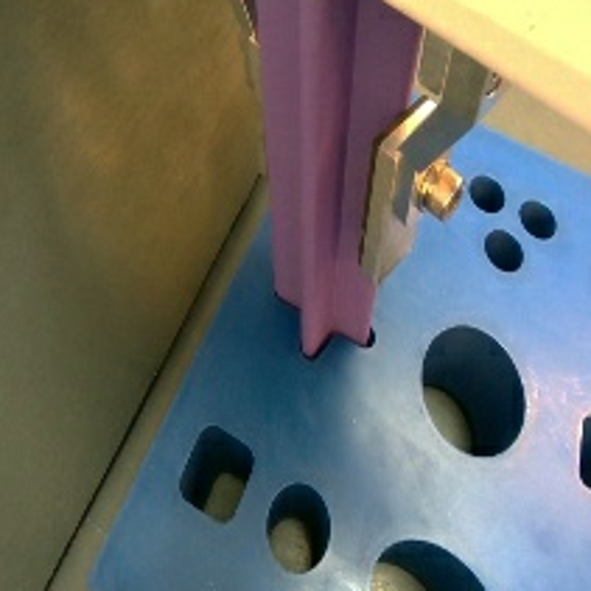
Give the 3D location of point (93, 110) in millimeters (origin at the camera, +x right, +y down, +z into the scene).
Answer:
(-94, -64, 203)

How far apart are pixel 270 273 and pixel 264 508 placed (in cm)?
7.1

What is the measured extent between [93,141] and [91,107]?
0.038 feet

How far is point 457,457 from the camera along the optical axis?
0.515ft

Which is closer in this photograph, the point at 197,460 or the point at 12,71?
the point at 197,460

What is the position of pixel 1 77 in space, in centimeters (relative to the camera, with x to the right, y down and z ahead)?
(-11.9, -6.6, 17.7)

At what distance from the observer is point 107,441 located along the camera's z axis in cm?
21.2

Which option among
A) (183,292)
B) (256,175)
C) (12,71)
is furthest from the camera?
(256,175)

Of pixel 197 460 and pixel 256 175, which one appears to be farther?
pixel 256 175

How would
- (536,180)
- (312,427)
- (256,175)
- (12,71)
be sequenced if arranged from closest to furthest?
(312,427), (12,71), (536,180), (256,175)

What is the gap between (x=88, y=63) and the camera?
0.661ft

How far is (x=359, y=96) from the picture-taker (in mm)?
110

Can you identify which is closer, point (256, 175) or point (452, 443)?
point (452, 443)

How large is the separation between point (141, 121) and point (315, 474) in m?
0.16

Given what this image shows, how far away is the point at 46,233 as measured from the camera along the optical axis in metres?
0.19

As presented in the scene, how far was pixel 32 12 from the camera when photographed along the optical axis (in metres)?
0.18

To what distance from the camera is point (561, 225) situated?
0.657 ft

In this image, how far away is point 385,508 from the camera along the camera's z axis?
149mm

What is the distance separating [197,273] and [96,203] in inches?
2.39

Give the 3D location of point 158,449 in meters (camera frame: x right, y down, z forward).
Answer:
(-0.048, 0.041, 0.155)

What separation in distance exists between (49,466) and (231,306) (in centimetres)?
9.9

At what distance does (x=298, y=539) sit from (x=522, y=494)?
0.08m

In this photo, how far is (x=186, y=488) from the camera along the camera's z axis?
0.508ft
